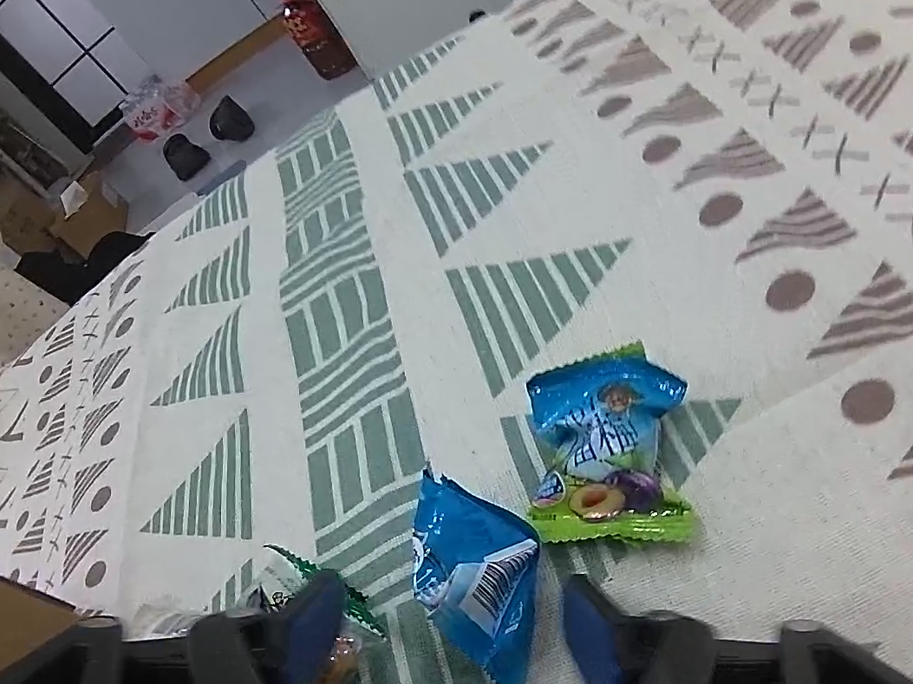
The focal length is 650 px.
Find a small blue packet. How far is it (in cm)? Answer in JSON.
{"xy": [477, 586], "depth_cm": 15.1}
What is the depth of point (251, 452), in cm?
28.1
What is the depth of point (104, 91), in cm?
254.0
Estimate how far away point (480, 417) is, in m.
0.23
